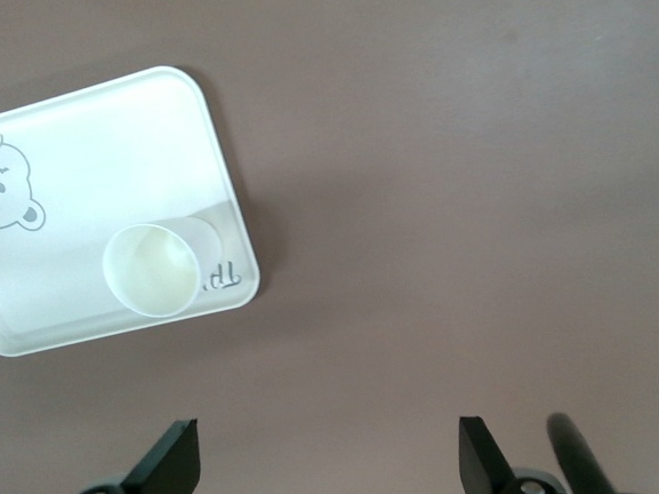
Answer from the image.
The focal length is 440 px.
In the camera image, which side of the hand is the white cup on: right or left?
A. left B. right

A

Which lateral direction should the end effector move to line up with the tray at pixel (93, 161)?
A. right B. left

B

To reach the white cup, which vertical direction in the picture must the tray at pixel (93, 161) travel?
A. down B. up

A

